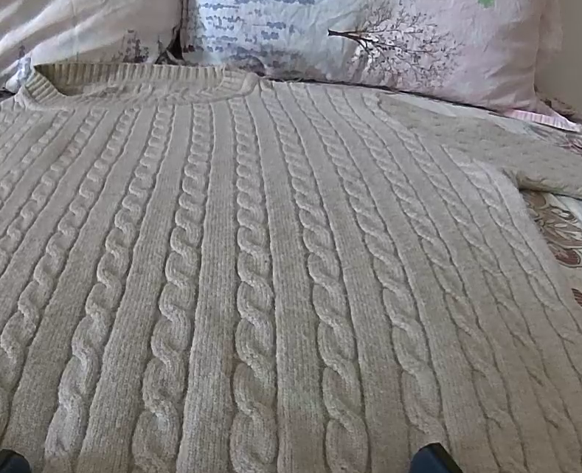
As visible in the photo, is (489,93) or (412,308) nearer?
(412,308)

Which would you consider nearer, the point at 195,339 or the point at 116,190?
the point at 195,339

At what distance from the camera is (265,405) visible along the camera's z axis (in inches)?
5.20

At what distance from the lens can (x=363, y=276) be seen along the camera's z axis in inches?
7.54

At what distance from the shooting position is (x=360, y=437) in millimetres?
126

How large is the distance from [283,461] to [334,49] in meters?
0.416

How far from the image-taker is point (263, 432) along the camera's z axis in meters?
0.124

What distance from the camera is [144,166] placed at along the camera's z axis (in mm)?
260

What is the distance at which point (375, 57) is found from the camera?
0.446 meters

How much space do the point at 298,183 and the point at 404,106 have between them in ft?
0.764

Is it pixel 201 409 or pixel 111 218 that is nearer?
pixel 201 409

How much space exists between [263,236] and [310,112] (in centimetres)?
19.0

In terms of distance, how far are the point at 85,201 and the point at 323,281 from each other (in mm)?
131

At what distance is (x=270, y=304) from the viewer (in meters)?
0.170

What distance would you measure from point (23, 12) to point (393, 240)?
394 millimetres

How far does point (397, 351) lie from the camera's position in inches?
6.19

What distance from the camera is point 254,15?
1.368ft

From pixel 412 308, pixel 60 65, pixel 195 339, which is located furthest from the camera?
pixel 60 65

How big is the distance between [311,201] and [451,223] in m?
0.078

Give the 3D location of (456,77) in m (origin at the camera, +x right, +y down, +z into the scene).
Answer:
(0.182, -0.179, 0.454)

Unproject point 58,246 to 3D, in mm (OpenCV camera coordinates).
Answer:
(-105, 1, 188)

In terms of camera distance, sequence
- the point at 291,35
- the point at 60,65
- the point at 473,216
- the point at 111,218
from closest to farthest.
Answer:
the point at 111,218
the point at 473,216
the point at 60,65
the point at 291,35

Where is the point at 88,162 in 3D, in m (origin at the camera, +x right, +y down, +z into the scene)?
(-0.123, -0.050, 0.262)
